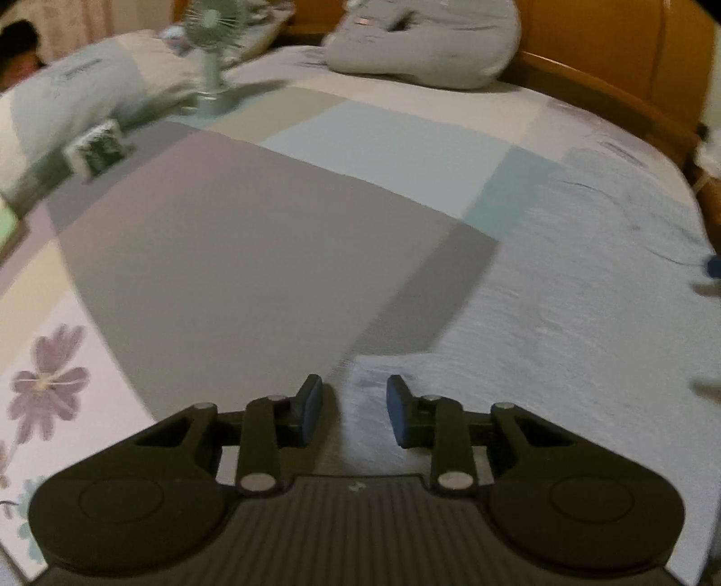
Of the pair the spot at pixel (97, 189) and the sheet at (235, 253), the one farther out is the spot at pixel (97, 189).
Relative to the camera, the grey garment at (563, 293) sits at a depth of 19.1 centimetres.
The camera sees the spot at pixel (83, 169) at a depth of 31.8 centimetres.
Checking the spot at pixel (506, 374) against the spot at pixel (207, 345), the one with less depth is the spot at pixel (506, 374).
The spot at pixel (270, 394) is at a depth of 17.2 centimetres.
